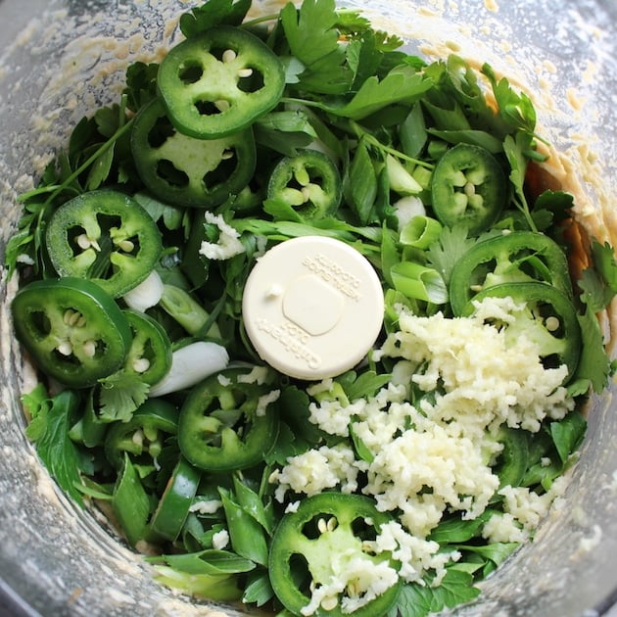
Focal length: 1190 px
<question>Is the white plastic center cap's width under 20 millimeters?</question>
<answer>no</answer>
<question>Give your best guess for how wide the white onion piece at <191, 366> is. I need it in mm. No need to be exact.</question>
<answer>11 millimeters</answer>
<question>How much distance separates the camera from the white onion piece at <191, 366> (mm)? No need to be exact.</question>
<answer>343 millimeters</answer>
